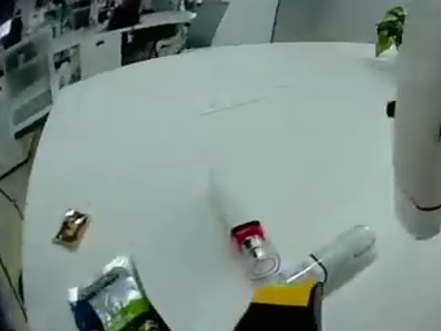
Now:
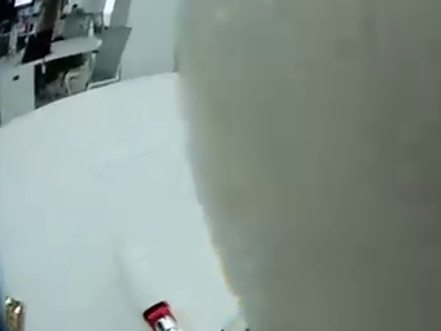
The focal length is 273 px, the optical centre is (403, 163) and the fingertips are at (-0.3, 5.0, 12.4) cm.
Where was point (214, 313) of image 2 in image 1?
[305, 238]
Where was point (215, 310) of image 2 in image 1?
[307, 236]
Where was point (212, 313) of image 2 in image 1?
[303, 238]
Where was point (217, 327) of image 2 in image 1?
[306, 252]
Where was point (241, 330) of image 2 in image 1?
[333, 254]
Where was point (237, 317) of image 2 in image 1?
[331, 244]
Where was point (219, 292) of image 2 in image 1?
[317, 218]
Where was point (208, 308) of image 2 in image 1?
[301, 232]
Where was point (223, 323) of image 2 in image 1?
[312, 249]
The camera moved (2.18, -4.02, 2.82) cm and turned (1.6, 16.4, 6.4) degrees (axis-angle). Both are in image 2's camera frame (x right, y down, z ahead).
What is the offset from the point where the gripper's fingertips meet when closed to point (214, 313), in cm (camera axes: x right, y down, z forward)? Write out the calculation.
Same point in image 1: (305, 238)
Lens distortion: too large to triangulate
Estimated depth: about 21.5 cm
Right of the camera: about -21.1 cm
Down from the camera: about 16.8 cm
Offset = (right, down, depth) - fingertips = (-21.1, 16.8, 21.5) - (-0.3, 5.0, 12.4) = (-20.8, 11.8, 9.1) cm
Between the fingers? no
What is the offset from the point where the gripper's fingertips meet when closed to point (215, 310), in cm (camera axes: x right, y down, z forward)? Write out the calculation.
Same point in image 1: (307, 236)
Lens distortion: too large to triangulate
Estimated depth: about 21.9 cm
Right of the camera: about -21.1 cm
Down from the camera: about 16.6 cm
Offset = (right, down, depth) - fingertips = (-21.1, 16.6, 21.9) - (-0.3, 5.0, 12.4) = (-20.8, 11.6, 9.5) cm
Between the fingers? no
